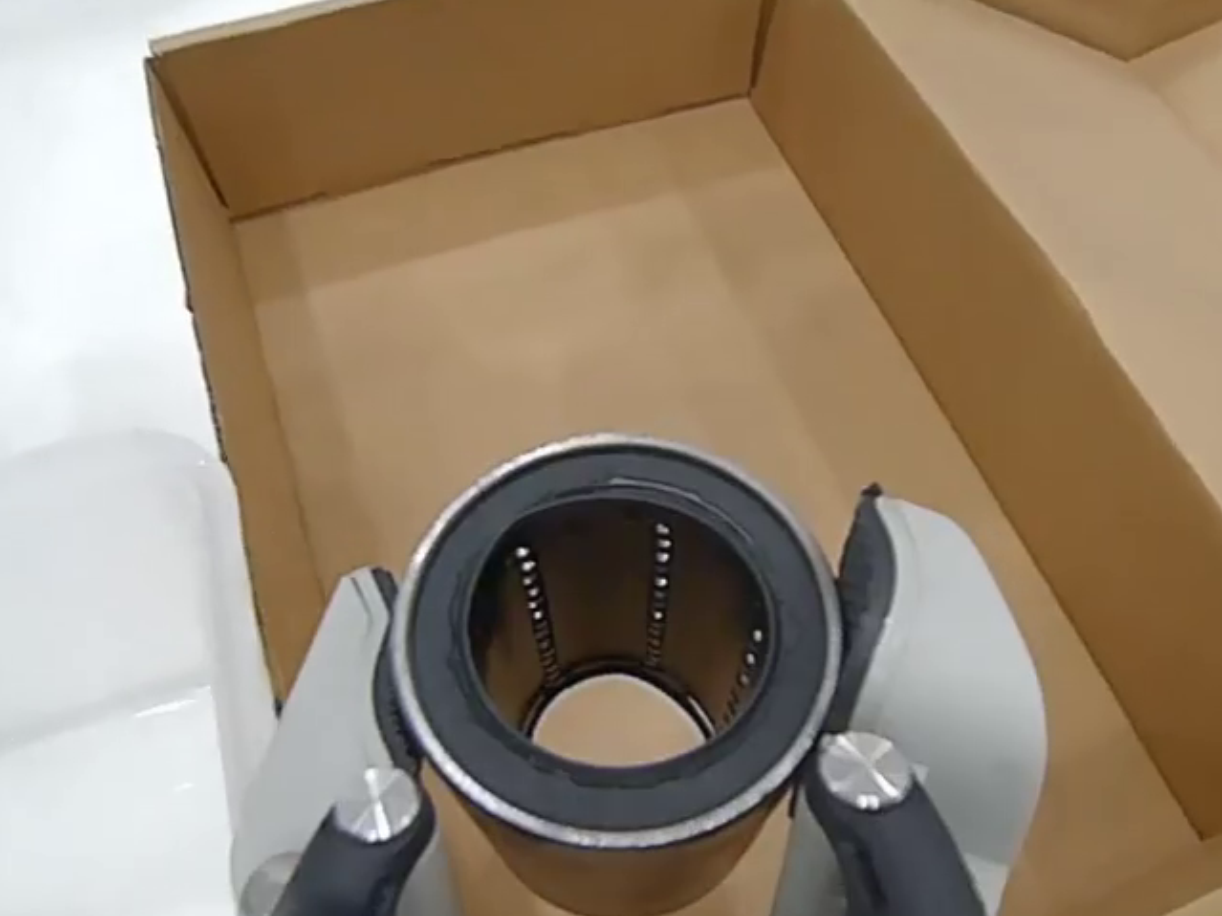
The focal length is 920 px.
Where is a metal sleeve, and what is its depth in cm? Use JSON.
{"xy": [609, 846], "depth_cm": 9.5}
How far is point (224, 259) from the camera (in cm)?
28.4
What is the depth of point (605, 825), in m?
0.10
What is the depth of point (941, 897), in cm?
7.8
